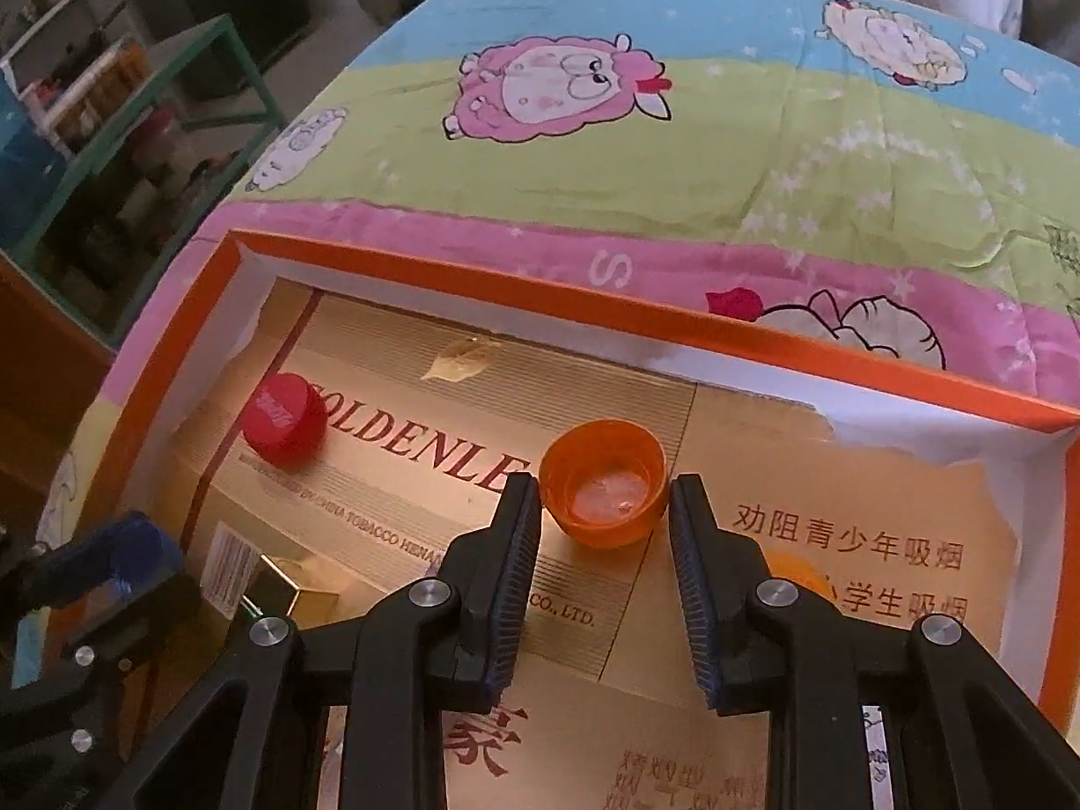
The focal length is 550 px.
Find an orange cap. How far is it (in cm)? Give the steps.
Location: (606, 470)
Edge pixels: (603, 420), (603, 548)
Apparent size = 548 - 420 = 128 px
Physical size ≈ 3.0 cm
Distance = focal length * physical size / apparent size = 550 * 3.0 / 128 = 12.9 cm
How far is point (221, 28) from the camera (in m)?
0.93
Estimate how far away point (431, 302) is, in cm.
16.7
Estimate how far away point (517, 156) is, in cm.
22.2
